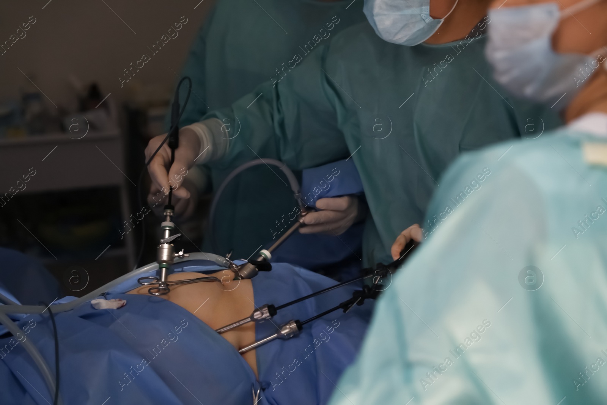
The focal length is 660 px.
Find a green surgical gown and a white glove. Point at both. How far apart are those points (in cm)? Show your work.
Green surgical gown: pixel (379, 119), depth ~ 105.9 cm
White glove: pixel (185, 155), depth ~ 108.4 cm
Difference in the image plane ~ 31.9 cm
Depth difference = 108.4 - 105.9 = 2.5 cm
Straight-line distance = sqrt(difference in the image plane**2 + depth difference**2) = sqrt(31.9**2 + 2.5**2) = 32.0 cm
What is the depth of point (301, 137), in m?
1.18
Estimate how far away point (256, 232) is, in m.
1.37
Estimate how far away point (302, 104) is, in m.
1.16
